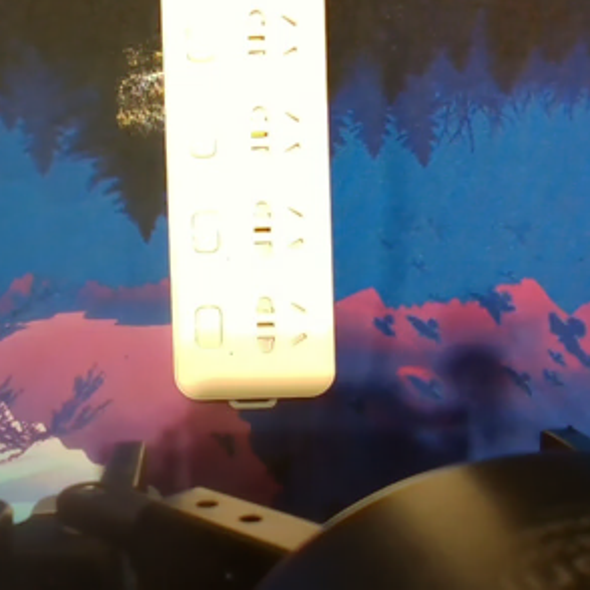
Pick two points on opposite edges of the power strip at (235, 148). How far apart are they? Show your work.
Physical size ≈ 7.0 cm
Opposite edges: (168, 151), (328, 146)
Size in pixels = sqrt((328 - 168)^2 + (151 - 146)^2) = 160 px
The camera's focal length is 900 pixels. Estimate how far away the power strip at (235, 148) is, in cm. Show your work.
Distance = focal length * physical size / size in pixels = 900 * 7.0 / 160 = 39.4 cm
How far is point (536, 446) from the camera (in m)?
0.428
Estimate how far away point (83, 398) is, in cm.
42.8
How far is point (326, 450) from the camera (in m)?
0.427
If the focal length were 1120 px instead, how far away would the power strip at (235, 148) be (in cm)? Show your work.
Distance = focal length * physical size / size in pixels = 1120 * 7.0 / 160 = 49.0 cm
